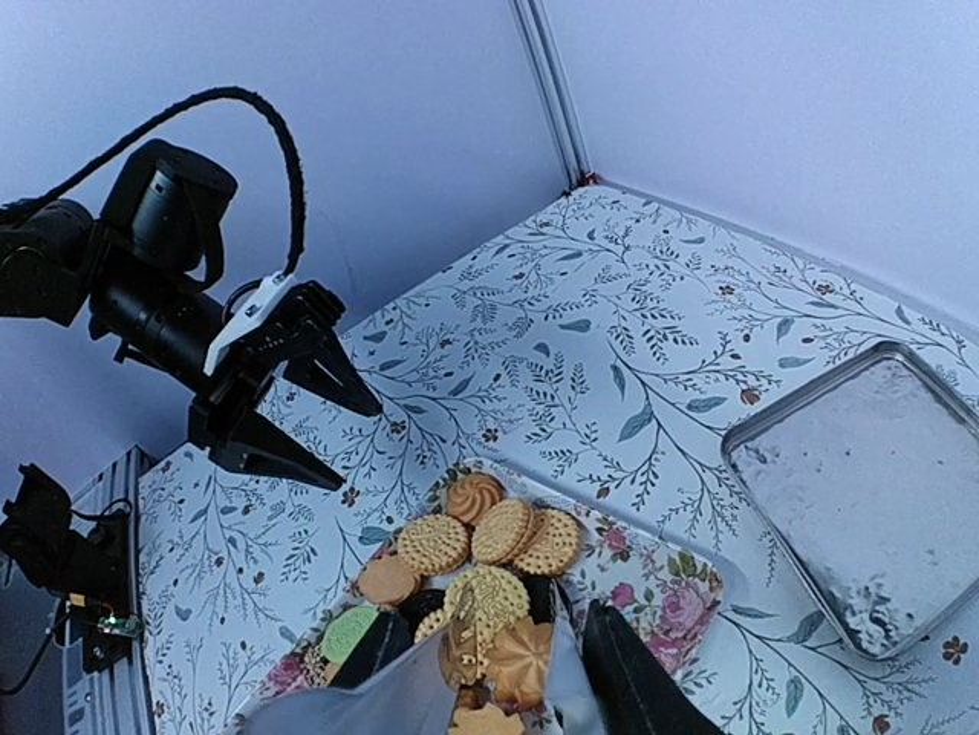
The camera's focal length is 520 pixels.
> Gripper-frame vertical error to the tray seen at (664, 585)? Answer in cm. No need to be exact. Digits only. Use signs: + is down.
15
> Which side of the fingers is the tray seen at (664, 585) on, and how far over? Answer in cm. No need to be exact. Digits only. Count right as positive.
10
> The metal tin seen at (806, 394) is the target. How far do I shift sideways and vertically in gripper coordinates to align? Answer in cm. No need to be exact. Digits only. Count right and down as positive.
(23, 7)
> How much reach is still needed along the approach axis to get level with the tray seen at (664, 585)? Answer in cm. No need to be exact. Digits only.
13
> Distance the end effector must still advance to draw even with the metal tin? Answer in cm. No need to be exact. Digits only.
23
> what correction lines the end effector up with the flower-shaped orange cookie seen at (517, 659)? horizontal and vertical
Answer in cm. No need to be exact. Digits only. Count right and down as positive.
(1, 16)
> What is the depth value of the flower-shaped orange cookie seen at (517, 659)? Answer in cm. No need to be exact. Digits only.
24
